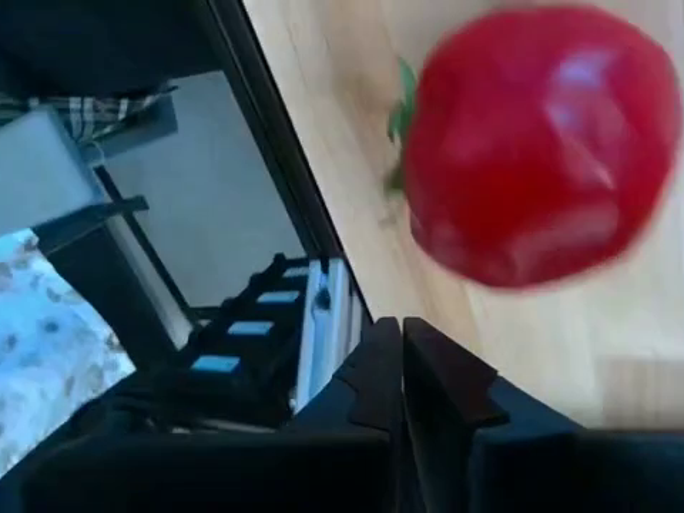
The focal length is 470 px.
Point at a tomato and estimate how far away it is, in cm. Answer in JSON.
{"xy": [546, 121], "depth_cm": 8.6}
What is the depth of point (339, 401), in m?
0.065
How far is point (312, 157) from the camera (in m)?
0.182
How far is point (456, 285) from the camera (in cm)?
18.9
